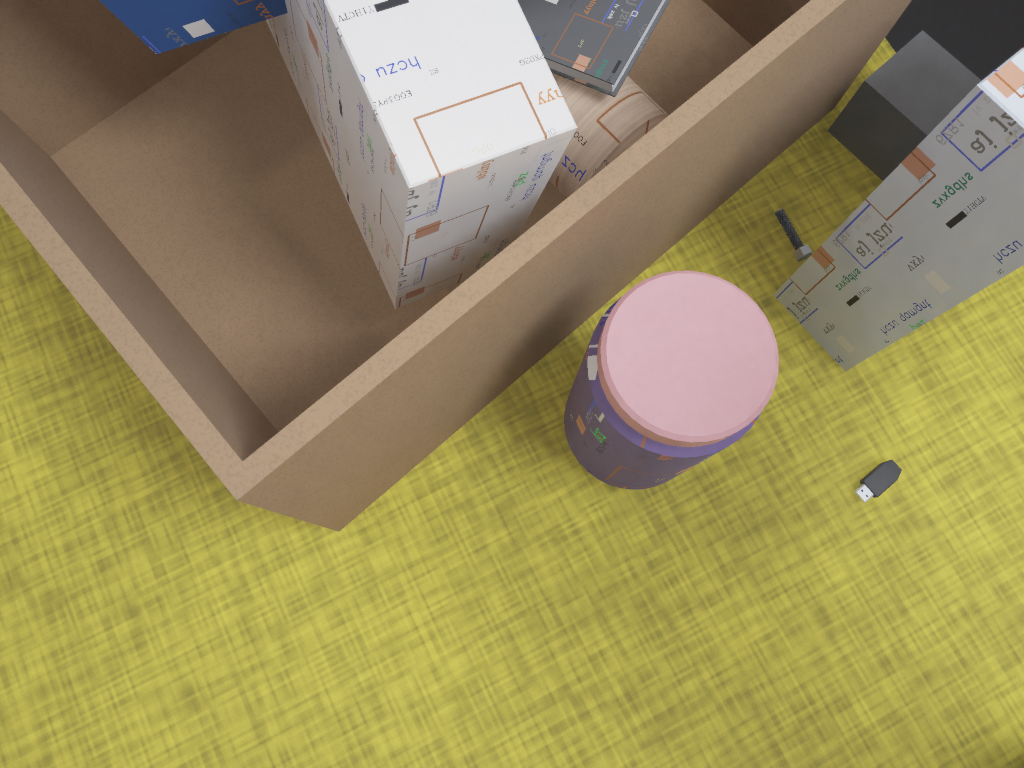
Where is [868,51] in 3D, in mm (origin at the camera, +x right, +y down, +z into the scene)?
(196, -183, 423)

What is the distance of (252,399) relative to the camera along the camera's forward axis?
1.416 ft

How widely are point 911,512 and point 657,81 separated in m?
0.300

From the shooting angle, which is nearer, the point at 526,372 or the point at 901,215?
the point at 901,215

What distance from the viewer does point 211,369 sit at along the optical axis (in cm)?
37.3

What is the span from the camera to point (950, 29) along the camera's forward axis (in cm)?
161.9

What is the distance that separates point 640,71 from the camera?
48.9 centimetres

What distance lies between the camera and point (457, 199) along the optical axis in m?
0.279

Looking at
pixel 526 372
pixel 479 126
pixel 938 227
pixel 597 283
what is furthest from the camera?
pixel 526 372

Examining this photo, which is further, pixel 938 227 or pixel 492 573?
pixel 492 573

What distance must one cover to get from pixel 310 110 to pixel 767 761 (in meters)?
0.408

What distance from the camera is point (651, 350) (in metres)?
0.300

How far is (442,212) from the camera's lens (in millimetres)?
285

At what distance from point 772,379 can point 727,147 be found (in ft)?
0.413

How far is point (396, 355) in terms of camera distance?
0.873ft

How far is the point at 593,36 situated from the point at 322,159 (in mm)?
181

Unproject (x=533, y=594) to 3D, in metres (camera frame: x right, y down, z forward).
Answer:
(0.012, 0.113, 0.412)
